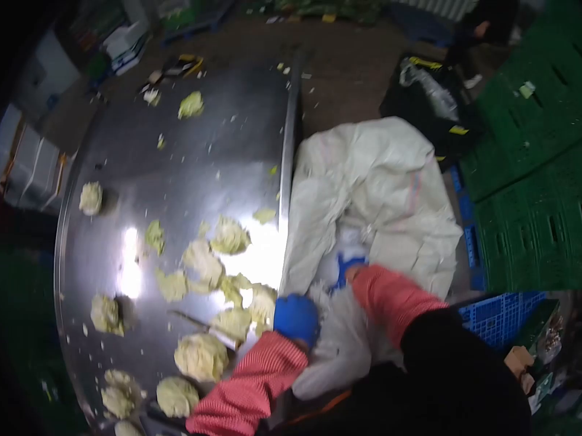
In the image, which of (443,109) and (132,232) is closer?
(132,232)

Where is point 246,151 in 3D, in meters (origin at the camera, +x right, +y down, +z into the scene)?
(-0.123, -0.177, 0.572)

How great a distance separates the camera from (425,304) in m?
0.29

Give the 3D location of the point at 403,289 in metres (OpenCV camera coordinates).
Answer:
(0.196, 0.128, 0.343)

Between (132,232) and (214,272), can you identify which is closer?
(214,272)

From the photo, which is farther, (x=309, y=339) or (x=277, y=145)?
(x=277, y=145)

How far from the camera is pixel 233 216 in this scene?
0.52 meters

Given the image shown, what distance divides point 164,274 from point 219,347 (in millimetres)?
240

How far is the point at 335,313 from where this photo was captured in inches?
16.02

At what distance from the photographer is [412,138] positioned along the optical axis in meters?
0.42

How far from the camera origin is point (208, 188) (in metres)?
0.55

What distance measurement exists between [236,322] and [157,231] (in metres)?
0.33

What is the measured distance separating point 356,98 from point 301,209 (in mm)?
1461

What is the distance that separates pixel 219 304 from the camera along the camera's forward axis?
1.572 ft

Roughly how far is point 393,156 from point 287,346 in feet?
1.36

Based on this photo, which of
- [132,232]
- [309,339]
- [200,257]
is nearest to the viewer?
[309,339]

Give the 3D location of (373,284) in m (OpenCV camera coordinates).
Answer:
(0.164, 0.133, 0.411)

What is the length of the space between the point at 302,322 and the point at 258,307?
132 mm

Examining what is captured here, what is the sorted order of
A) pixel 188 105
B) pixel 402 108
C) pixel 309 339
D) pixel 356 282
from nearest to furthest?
pixel 309 339
pixel 356 282
pixel 188 105
pixel 402 108

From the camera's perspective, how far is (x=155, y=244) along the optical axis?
0.52 metres

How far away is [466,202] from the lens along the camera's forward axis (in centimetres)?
106.4

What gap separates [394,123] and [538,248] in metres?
0.88

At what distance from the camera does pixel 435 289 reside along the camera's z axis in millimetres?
420
